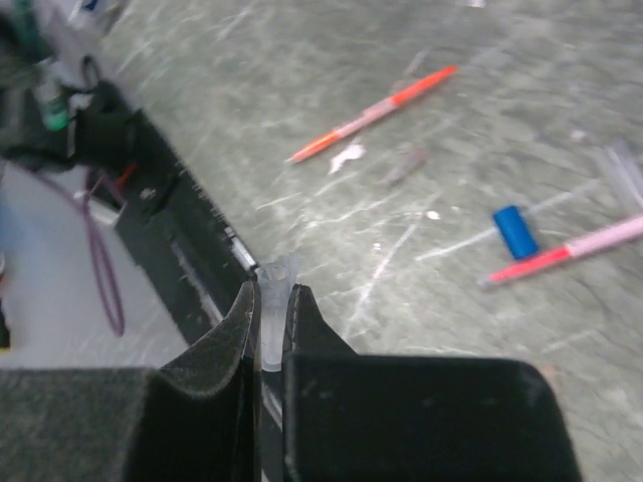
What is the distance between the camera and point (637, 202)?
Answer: Depth: 23.7 centimeters.
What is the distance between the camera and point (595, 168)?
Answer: Depth: 25.1 centimeters.
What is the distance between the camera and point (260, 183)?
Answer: Depth: 38.5 centimeters.
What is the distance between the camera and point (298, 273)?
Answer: Depth: 35.9 centimeters.
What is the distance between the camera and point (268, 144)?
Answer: Depth: 38.2 centimeters.
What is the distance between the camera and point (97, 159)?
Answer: Depth: 44.8 centimeters.
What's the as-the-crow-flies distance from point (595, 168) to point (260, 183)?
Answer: The distance is about 24.8 centimeters.
